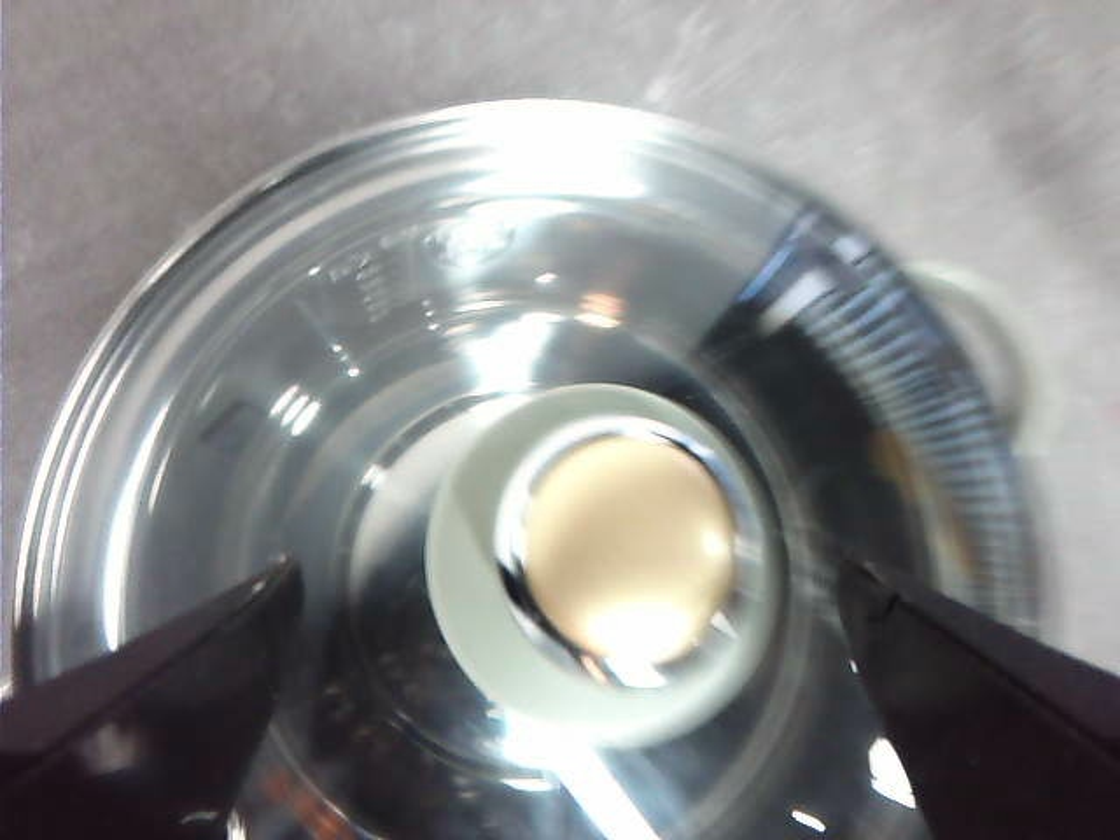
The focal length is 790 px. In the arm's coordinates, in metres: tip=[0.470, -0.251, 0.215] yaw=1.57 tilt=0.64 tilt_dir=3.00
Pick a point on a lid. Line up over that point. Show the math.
Lid: pixel (566, 392)
Where the gripper would land: (568, 584)
Error right in the picture ≈ 0.001 m
Error up in the picture ≈ 0.041 m
Picture right, in the arm's axes = (cos(yaw), sin(yaw)) = (cos(1.57), sin(1.57)) = (0.001, 1.000)
Picture up, in the arm's axes = (-sin(yaw), cos(yaw)) = (-1.000, 0.001)
Move = error right × picture right + error up × picture up = 0.001 × (0.001, 1.000) + 0.041 × (-1.000, 0.001) = (-0.041, 0.001) m
Target = tip + move = (0.470, -0.251) + (-0.041, 0.001) = (0.429, -0.250) m
Distance to move = √((-0.041)² + 0.001²) = 0.041 m
Already lined up (within 0.02 m)? 0.041 ≥ 0.02, so no
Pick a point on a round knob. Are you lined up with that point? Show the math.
Round knob: pixel (627, 560)
Where the gripper would land: (568, 584)
Error right in the picture ≈ 0.011 m
Error up in the picture ≈ 0.004 m
Picture right, in the arm's axes = (cos(yaw), sin(yaw)) = (cos(1.57), sin(1.57)) = (0.001, 1.000)
Picture up, in the arm's axes = (-sin(yaw), cos(yaw)) = (-1.000, 0.001)
Move = error right × picture right + error up × picture up = 0.011 × (0.001, 1.000) + 0.004 × (-1.000, 0.001) = (-0.004, 0.011) m
Target = tip + move = (0.470, -0.251) + (-0.004, 0.011) = (0.466, -0.240) m
Distance to move = √((-0.004)² + 0.011²) = 0.012 m
Lined up (within 0.02 m)? 0.012 < 0.02, so yes
